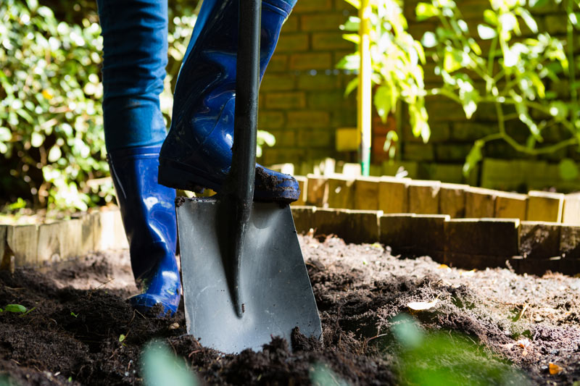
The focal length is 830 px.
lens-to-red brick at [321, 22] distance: 363 cm.
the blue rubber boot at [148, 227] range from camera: 161 cm.
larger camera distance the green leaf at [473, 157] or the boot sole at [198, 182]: The green leaf.
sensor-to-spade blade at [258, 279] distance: 140 cm.
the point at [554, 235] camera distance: 179 cm.
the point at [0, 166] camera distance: 334 cm.
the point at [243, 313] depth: 136 cm.
